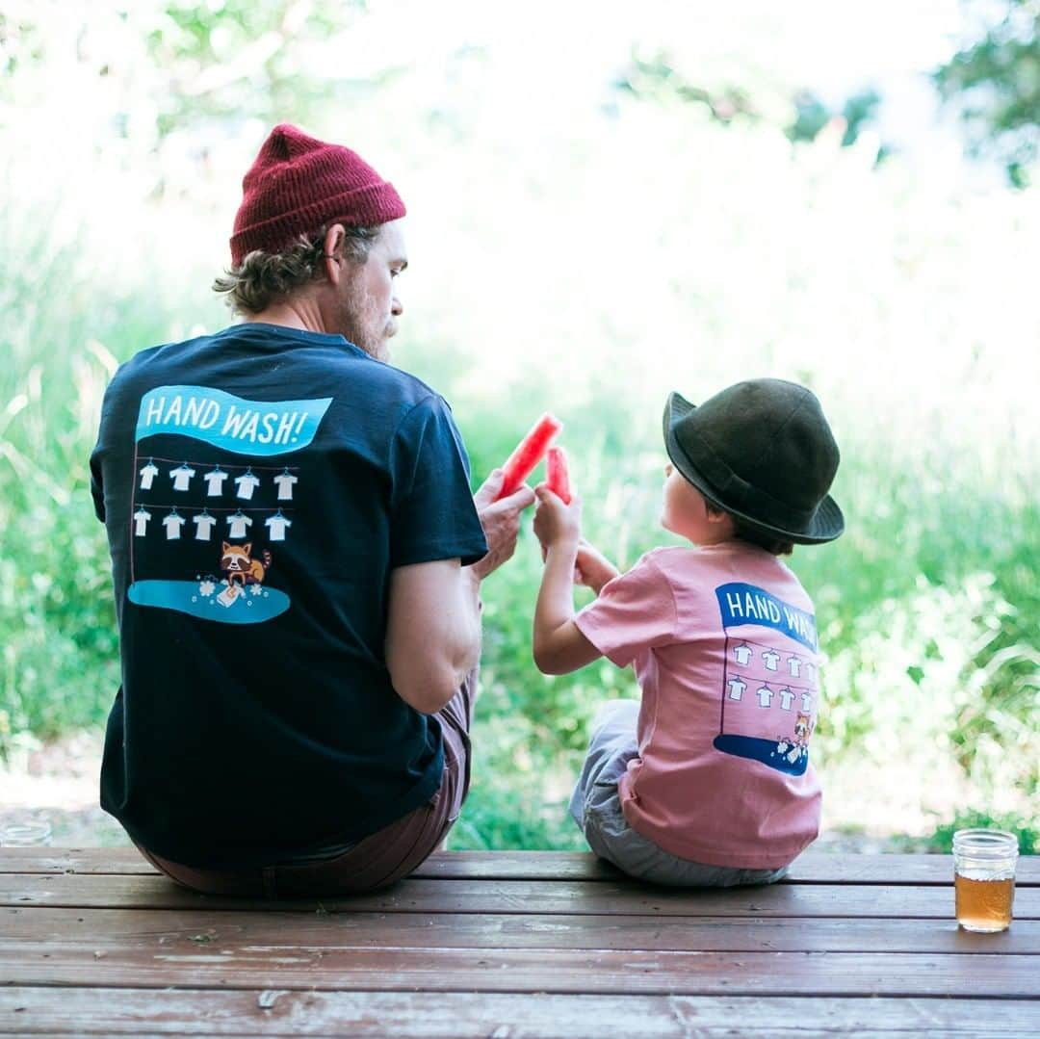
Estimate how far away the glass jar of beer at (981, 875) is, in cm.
219.3
